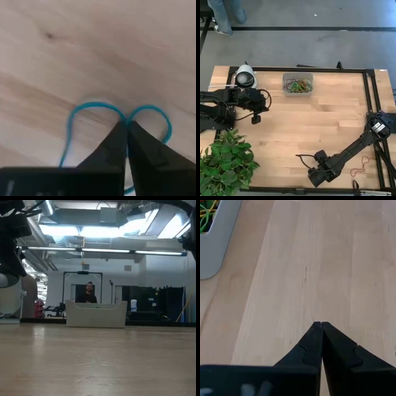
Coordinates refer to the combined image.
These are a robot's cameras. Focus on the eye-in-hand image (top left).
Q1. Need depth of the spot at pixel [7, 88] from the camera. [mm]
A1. approximately 93 mm

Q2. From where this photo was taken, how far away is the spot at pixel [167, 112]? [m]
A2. approximately 0.094 m

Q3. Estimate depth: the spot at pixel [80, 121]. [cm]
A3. approximately 9.8 cm

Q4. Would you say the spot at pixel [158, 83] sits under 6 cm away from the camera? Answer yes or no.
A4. no

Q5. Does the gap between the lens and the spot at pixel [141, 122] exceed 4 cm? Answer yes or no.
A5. yes

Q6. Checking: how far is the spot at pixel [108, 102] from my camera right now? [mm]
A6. approximately 93 mm

